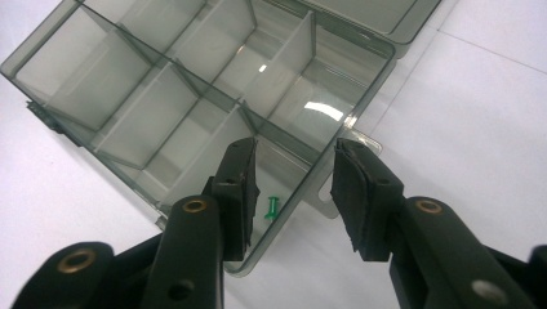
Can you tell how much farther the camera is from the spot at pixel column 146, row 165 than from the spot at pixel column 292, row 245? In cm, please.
Around 2.5 cm
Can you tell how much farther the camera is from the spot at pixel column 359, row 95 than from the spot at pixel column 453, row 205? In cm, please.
Around 2.4 cm
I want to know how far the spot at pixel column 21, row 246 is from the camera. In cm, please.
Around 18.2 cm
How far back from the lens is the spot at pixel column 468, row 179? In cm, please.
Around 15.0 cm
